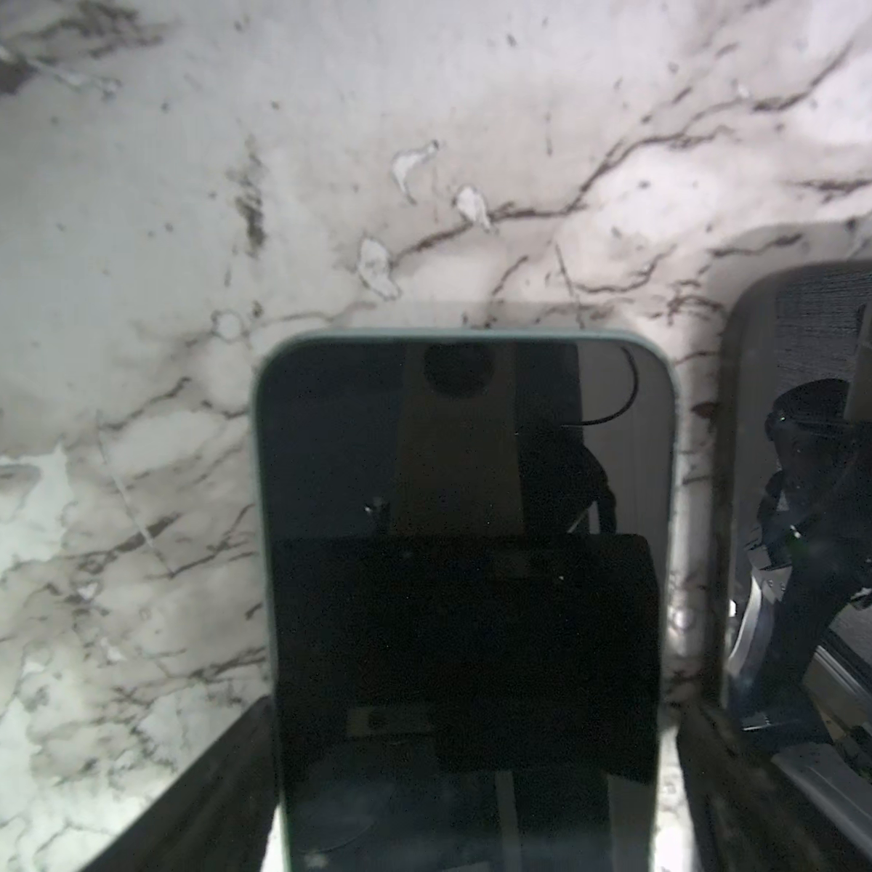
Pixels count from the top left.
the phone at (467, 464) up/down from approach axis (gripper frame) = up: 4.7 centimeters
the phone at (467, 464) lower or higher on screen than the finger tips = higher
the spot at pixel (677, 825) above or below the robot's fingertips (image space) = below
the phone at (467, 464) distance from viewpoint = 8.4 centimeters
